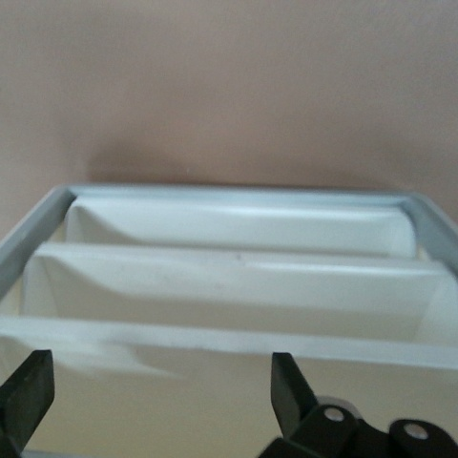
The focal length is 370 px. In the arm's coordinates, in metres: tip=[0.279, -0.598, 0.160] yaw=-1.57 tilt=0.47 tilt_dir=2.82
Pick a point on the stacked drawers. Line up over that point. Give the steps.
Stacked drawers: pixel (221, 277)
Going straight down, the gripper lands at: (166, 357)
Error right in the image ≈ 0.021 m
Error up in the image ≈ -0.002 m
Image right, in the arm's axes = (cos(yaw), sin(yaw)) = (cos(-1.57), sin(-1.57)) = (0.001, -1.000)
Image up, in the arm's axes = (-sin(yaw), cos(yaw)) = (1.000, 0.001)
Move = error right · image right + error up · image up = 0.021 · (0.001, -1.000) + (-0.002) · (1.000, 0.001) = (-0.002, -0.021) m
New position = tip + move = (0.279, -0.598) + (-0.002, -0.021) = (0.277, -0.619) m
Distance to move = √((-0.002)² + (-0.021)²) = 0.021 m
Lined up before moving (within 0.02 m)? 0.021 ≥ 0.02, so no
